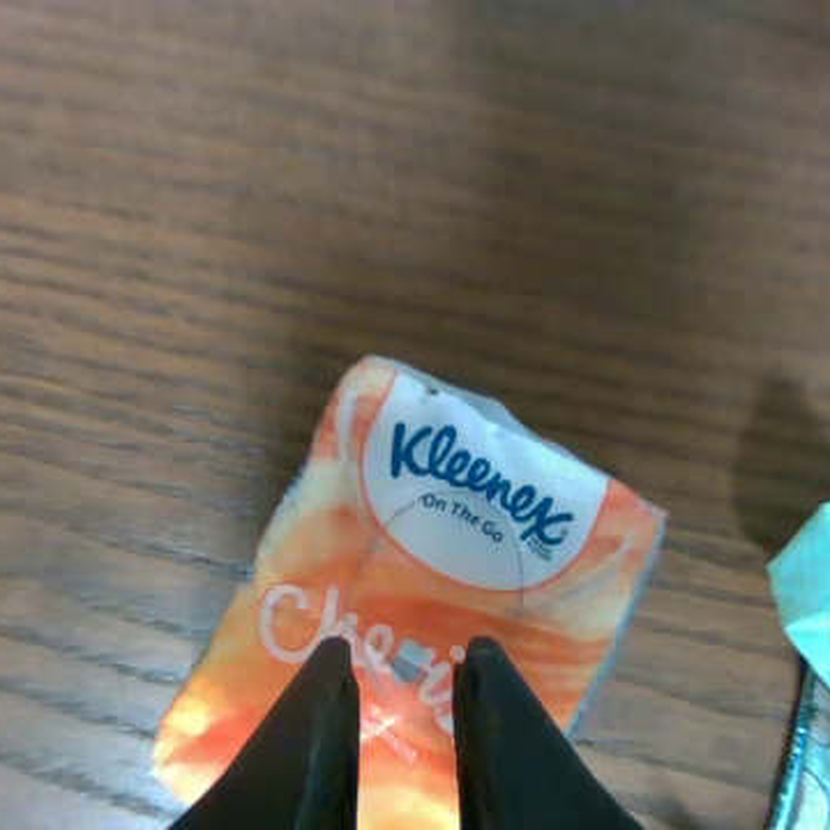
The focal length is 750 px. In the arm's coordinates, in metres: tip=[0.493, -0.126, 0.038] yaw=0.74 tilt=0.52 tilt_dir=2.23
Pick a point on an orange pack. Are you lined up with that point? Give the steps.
Orange pack: pixel (453, 533)
Where the gripper would land: (388, 649)
Gap right in the image ~ 0.009 m
Gap up in the image ~ 0.017 m
Image right, in the arm's axes = (cos(yaw), sin(yaw)) = (cos(0.74), sin(0.74)) = (0.738, 0.674)
Image up, in the arm's axes = (-sin(yaw), cos(yaw)) = (-0.674, 0.738)
Move = gap right * image right + gap up * image up = 0.009 * (0.738, 0.674) + 0.017 * (-0.674, 0.738) = (-0.005, 0.019) m
Goal = tip + move = (0.493, -0.126) + (-0.005, 0.019) = (0.488, -0.107) m
Distance to move = sqrt((-0.005)**2 + 0.019**2) = 0.01965 m
Lined up (within 0.02 m)? 0.01965 < 0.02, so yes
